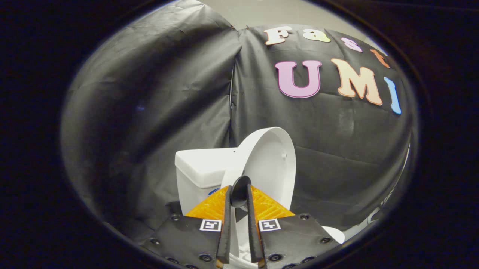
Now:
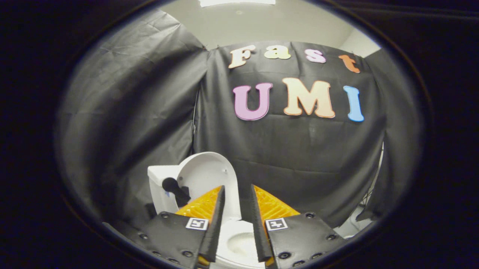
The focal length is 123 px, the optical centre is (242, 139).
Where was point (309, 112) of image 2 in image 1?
[361, 95]
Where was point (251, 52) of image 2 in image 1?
[288, 32]
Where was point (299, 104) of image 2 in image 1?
[352, 86]
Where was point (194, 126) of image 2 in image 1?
[231, 102]
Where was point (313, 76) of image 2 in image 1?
[357, 62]
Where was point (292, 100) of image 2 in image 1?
[345, 80]
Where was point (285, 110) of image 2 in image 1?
[339, 90]
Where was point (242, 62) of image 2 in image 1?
[281, 40]
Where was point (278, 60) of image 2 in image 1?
[319, 42]
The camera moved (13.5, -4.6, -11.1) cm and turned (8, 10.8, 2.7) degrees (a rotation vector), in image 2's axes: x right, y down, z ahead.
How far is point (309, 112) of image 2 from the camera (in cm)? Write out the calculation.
Match in image 1: (361, 95)
Lens distortion: too large to triangulate
Depth ≈ 62.1 cm
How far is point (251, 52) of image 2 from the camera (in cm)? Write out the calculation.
Match in image 1: (288, 32)
Lens distortion: too large to triangulate
Depth ≈ 82.3 cm
